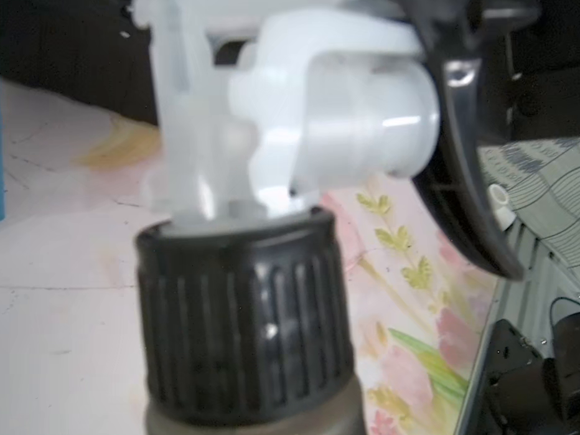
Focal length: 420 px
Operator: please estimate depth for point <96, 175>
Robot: Roughly 33.5 centimetres from the viewpoint.
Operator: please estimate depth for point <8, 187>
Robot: Roughly 29.6 centimetres from the viewpoint.
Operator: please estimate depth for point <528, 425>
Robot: Roughly 37.8 centimetres from the viewpoint.
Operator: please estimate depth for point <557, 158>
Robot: Roughly 59.3 centimetres from the viewpoint.
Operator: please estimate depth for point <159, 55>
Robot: Roughly 6.6 centimetres from the viewpoint.
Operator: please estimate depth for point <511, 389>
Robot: Roughly 39.3 centimetres from the viewpoint.
